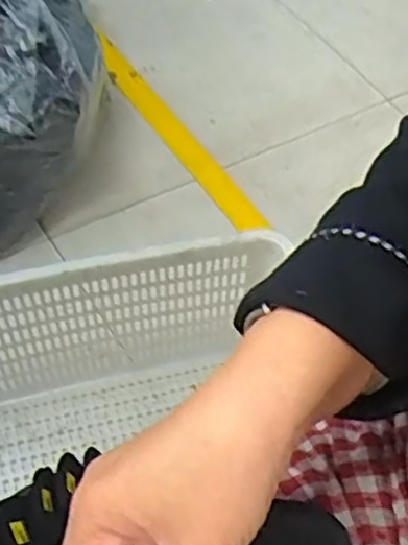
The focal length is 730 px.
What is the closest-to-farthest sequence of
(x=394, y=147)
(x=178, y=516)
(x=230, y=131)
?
(x=178, y=516)
(x=394, y=147)
(x=230, y=131)

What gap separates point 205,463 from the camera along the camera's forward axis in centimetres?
26.2

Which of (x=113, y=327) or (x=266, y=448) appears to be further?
(x=113, y=327)

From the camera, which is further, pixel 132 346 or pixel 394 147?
pixel 132 346

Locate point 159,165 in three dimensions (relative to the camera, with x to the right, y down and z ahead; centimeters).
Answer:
(-8.9, -20.7, 149.8)

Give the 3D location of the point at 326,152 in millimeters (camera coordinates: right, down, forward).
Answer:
(244, -233, 1514)

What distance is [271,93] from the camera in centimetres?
165.6

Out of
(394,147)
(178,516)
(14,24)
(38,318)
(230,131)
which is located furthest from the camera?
(230,131)

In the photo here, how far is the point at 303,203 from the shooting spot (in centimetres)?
143.9

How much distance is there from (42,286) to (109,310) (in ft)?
0.399

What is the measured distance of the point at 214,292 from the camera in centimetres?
109.4

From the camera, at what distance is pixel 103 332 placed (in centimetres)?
112.1

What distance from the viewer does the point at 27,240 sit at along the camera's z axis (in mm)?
1344

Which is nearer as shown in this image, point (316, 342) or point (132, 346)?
point (316, 342)

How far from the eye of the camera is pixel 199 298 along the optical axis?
1.104 m

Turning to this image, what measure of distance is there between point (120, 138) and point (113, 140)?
0.062 ft

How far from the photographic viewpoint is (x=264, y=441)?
268 millimetres

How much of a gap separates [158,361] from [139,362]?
0.031 metres

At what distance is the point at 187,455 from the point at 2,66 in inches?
42.12

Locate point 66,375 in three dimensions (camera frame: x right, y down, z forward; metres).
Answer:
(-0.221, 0.165, 1.158)

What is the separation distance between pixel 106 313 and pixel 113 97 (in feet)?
2.187

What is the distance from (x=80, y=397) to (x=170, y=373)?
15.3 centimetres

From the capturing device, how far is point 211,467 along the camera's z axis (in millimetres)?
262
